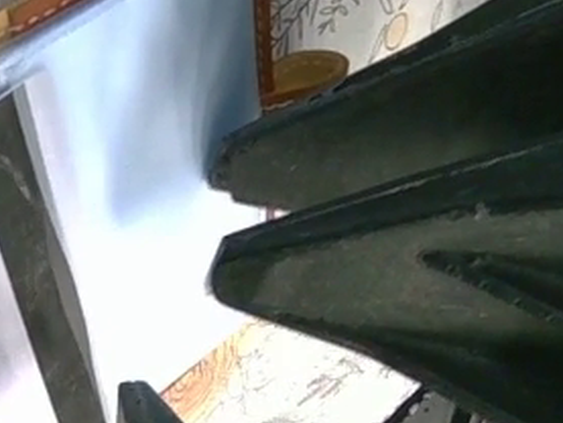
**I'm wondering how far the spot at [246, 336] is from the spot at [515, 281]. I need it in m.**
0.103 m

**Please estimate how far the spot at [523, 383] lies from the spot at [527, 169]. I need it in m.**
0.043 m

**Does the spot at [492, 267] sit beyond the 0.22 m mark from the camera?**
No

